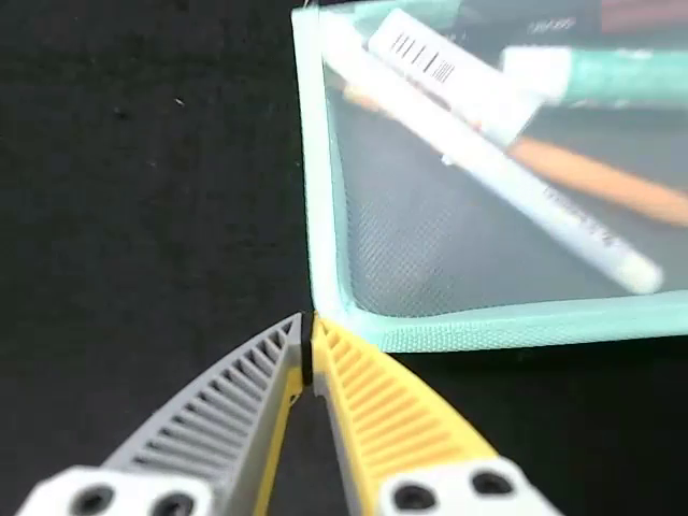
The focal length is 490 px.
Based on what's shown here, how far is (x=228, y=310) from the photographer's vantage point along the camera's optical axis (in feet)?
0.60

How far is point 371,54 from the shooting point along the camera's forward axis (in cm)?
18.8

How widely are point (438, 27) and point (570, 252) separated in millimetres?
97

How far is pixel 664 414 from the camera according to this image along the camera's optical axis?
15.9cm

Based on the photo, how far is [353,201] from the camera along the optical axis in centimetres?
18.0

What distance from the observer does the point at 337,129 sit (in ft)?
0.61

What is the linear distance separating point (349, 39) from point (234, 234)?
0.09m

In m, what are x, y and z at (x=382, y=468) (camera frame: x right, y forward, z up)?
(0.008, 0.083, -0.036)

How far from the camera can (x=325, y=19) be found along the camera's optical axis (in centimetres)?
19.3

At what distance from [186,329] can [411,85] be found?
0.12m

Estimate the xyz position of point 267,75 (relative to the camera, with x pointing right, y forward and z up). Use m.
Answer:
(-0.026, 0.196, 0.071)

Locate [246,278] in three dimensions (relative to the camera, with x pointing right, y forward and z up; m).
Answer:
(-0.032, 0.185, -0.010)

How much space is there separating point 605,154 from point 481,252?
55 mm

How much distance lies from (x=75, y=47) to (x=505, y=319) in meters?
0.21

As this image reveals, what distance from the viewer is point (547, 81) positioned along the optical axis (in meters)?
0.18

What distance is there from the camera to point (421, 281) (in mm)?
172

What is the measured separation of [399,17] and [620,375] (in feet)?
0.50

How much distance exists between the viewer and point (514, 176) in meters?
0.17
